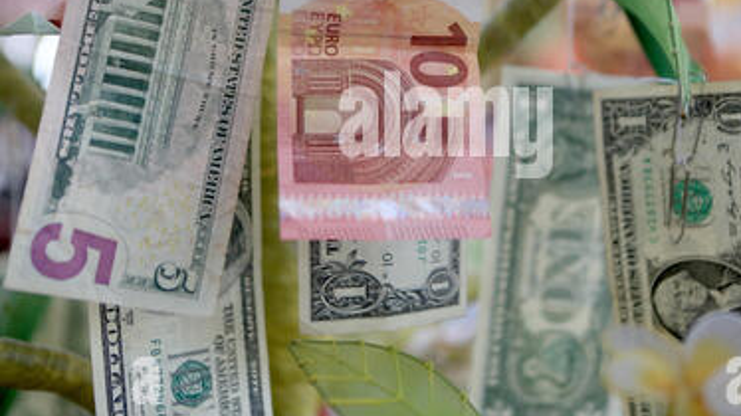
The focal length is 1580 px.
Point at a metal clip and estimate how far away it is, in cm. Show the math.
Pixel: (680, 167)
Endpoints: (676, 242), (680, 86)
Size in the image = √((680 − 676)² + (242 − 86)²) = 156 px
Actual size ≈ 5.4 cm
Depth = focal length × actual size ÷ size in the image = 1580 × 5.4 ÷ 156 = 54.7 cm
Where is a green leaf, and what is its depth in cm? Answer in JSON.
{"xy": [381, 385], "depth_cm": 51.8}
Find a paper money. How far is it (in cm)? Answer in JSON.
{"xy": [381, 54], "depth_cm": 51.2}
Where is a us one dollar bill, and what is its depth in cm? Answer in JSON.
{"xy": [547, 274], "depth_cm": 64.2}
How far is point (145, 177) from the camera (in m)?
0.510
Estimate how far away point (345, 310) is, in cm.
53.9
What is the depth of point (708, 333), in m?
0.532
